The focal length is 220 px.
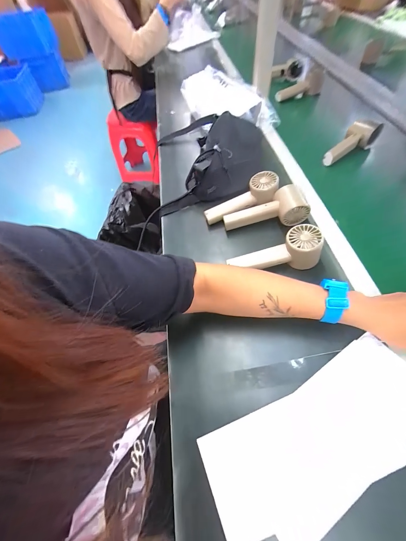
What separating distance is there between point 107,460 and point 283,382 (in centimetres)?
22.4

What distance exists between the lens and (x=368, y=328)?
0.928 feet

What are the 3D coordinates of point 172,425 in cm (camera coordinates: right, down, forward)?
(-4.1, 20.8, 29.5)

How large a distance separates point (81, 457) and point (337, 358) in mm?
310

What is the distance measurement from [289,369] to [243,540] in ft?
0.59

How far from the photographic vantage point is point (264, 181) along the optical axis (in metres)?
0.44

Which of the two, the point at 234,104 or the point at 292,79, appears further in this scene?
the point at 292,79

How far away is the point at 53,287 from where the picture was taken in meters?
0.16

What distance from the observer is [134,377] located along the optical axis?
0.21m

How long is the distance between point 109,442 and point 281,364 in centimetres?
23.2

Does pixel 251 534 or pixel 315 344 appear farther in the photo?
pixel 315 344

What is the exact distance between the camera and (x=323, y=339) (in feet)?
1.06

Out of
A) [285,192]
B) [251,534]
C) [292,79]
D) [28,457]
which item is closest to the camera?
[28,457]

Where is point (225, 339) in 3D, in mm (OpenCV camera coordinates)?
(35, 107, 342)

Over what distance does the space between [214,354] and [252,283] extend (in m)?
0.13

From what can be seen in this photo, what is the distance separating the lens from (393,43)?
781mm

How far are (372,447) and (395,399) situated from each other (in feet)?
0.21

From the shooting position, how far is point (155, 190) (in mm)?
821

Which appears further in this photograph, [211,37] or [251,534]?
[211,37]

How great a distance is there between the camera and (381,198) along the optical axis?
1.01 metres

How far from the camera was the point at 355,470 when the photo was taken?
24.3 cm

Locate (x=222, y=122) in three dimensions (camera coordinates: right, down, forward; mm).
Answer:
(52, -402, 596)

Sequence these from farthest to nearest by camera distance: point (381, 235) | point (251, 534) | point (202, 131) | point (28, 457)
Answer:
point (381, 235), point (202, 131), point (251, 534), point (28, 457)
